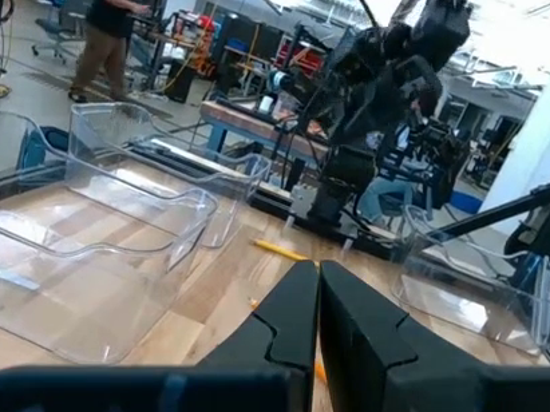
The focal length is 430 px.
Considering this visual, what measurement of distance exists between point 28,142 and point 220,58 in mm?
4076

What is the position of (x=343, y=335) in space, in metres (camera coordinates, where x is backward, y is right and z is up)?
(-0.081, 0.013, -0.024)

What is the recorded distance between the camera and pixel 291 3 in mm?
4484

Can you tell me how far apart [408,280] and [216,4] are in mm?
4572

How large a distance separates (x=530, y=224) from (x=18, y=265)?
0.755 metres

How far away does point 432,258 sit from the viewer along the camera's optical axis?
727 mm

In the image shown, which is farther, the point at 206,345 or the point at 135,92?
the point at 135,92

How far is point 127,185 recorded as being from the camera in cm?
63.1

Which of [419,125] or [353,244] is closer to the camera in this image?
[419,125]

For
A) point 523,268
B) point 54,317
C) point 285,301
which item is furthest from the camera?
point 523,268

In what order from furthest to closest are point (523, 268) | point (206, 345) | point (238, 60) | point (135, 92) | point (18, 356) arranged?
1. point (135, 92)
2. point (238, 60)
3. point (523, 268)
4. point (206, 345)
5. point (18, 356)

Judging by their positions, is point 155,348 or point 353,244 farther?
point 353,244

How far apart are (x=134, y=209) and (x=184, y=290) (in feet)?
0.598

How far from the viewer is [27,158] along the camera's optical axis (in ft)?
1.792

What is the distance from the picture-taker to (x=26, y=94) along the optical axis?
369.9 cm

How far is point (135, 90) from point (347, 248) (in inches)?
175.28

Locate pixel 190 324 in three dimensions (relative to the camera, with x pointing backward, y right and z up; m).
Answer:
(-0.402, -0.078, -0.110)

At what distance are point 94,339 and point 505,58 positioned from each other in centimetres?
506.4

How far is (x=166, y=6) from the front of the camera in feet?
14.979

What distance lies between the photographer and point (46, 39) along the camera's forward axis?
15.215ft

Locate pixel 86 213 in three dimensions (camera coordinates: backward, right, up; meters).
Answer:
(-0.530, -0.229, -0.009)

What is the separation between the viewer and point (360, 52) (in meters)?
0.624

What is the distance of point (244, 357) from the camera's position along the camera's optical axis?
0.061m
